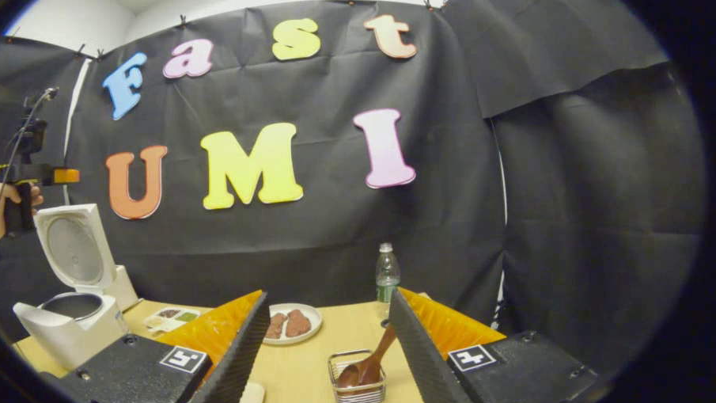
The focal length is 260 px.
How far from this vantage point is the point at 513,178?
0.795 m

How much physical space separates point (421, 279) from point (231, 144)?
0.865 metres

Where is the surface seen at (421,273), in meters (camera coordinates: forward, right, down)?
(0.836, 0.226, 0.284)

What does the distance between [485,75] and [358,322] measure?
1068 millimetres

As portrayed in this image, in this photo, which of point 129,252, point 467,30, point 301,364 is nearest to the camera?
point 301,364

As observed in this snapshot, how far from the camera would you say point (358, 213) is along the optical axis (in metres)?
0.827

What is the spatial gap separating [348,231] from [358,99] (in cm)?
53.7

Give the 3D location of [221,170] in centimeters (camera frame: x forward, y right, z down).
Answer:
(79.0, -47.8, -12.3)

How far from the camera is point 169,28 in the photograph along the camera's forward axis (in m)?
0.678

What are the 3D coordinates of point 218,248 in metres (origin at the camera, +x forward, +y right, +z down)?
(0.765, -0.475, 0.188)

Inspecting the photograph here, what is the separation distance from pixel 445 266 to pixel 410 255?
14.6 centimetres

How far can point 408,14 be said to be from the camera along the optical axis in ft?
2.865

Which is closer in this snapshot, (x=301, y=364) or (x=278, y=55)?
(x=301, y=364)

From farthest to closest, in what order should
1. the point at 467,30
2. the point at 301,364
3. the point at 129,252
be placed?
the point at 467,30, the point at 129,252, the point at 301,364

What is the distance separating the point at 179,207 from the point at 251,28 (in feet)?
3.037

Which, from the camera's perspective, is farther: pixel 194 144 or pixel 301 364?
pixel 194 144

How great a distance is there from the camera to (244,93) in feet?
2.652

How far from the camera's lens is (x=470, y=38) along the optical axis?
790mm

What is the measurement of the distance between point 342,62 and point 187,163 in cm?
74.2

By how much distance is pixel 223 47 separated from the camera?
77.4 cm

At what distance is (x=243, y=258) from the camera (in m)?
0.777

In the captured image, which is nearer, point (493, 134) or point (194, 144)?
point (194, 144)

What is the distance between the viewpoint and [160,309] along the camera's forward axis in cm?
58.5
